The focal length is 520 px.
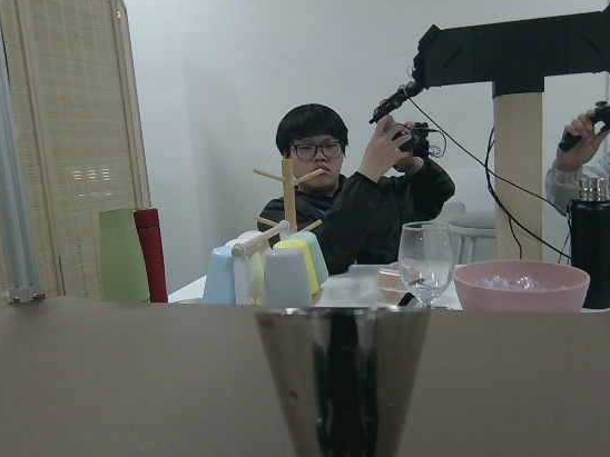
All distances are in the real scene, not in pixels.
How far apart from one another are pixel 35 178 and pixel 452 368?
139.0cm

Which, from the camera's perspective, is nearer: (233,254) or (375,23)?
(233,254)

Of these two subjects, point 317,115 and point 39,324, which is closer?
point 39,324

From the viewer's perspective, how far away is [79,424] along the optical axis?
0.415m

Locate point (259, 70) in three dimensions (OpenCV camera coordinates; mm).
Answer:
(-218, -765, 2526)

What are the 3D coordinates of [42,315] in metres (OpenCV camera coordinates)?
(-0.361, 0.120, 0.712)

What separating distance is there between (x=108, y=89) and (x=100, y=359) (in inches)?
56.91

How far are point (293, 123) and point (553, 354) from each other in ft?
3.545

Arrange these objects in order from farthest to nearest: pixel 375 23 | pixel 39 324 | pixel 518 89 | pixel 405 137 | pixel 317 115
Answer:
pixel 375 23 → pixel 317 115 → pixel 405 137 → pixel 518 89 → pixel 39 324

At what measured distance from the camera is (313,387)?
0.401 feet

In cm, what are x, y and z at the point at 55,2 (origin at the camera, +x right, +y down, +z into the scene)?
(-75.5, -68.3, 157.7)

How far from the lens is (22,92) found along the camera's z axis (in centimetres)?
145.0

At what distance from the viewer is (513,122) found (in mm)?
1126

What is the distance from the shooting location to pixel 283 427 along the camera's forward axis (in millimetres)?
390

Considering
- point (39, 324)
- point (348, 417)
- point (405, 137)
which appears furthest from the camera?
point (405, 137)

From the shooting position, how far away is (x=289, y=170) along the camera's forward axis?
1120 millimetres

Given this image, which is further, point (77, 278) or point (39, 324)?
point (77, 278)

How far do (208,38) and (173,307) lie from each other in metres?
2.126

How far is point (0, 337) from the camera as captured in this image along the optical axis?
2.086ft

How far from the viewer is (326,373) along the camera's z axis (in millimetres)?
121

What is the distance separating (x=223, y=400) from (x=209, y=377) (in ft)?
0.177

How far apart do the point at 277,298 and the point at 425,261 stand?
219 mm

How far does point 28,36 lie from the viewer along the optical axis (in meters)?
1.480
